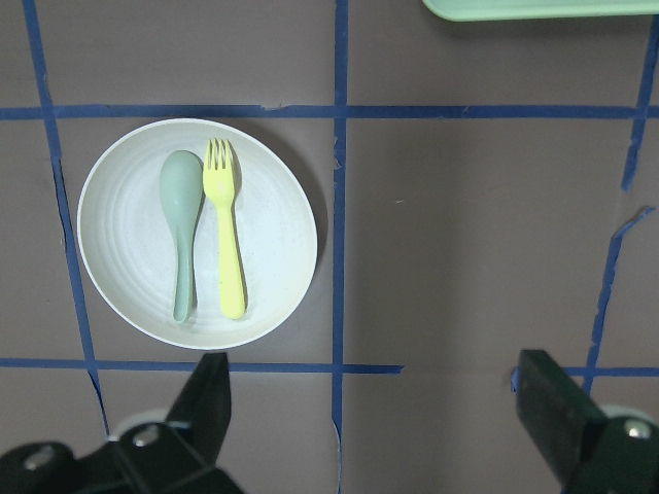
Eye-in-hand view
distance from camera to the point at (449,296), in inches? 17.0in.
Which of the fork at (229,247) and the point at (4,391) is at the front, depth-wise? The fork at (229,247).
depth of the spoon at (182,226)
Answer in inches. 15.9in.
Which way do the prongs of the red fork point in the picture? The fork is yellow, not red, and its prongs point toward the top of the picture.
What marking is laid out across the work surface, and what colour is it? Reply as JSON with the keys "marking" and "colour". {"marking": "grid of tape lines", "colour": "blue"}
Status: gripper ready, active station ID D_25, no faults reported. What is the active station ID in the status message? The active station ID is D_25.
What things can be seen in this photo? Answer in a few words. White plate, spoon, yellow fork, part of a green object, blue tape, black gripper fingers
